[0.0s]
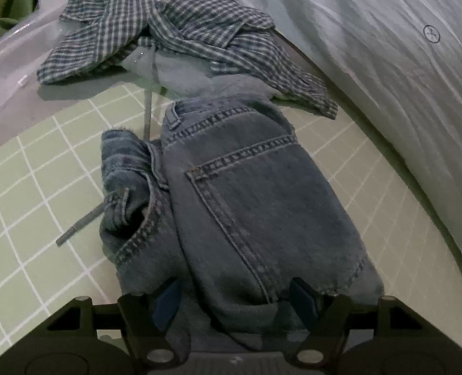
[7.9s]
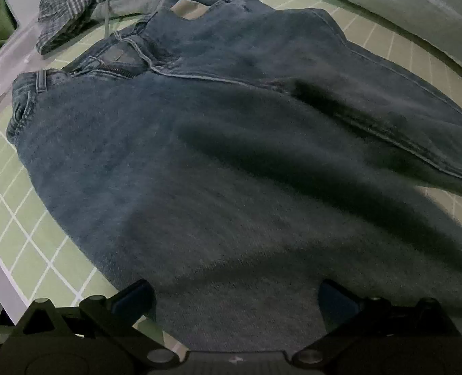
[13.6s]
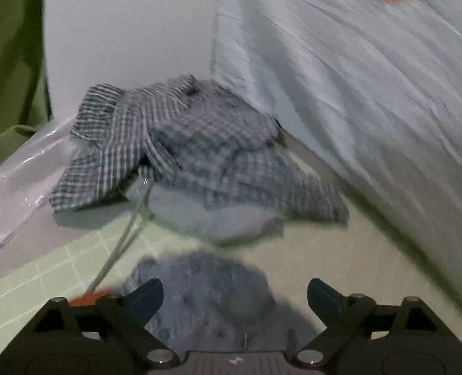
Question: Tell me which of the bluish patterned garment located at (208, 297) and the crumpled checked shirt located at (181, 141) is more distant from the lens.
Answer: the crumpled checked shirt

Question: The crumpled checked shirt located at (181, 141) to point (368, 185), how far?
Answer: 28.4 cm

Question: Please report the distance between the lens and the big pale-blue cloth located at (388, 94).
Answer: 27.0 cm

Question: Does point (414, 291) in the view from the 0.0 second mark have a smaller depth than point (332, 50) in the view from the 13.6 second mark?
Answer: yes

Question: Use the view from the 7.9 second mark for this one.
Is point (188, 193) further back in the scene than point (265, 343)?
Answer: yes

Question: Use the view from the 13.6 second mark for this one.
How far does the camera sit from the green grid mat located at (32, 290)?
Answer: 19.0 cm

